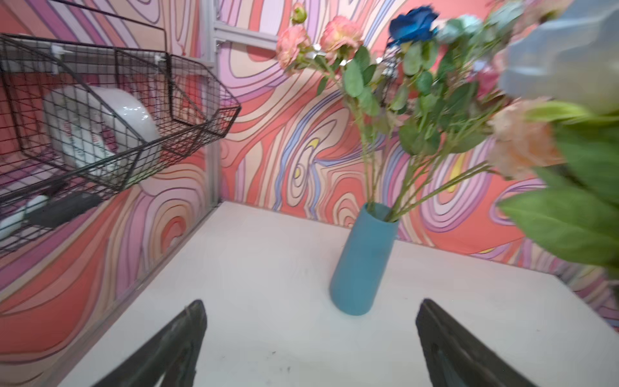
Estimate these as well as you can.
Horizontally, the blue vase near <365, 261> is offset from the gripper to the right.
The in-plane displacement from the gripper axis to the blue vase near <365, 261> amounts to 0.100m to the right and 0.199m down.
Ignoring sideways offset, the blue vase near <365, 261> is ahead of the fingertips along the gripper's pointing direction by 0.235m.
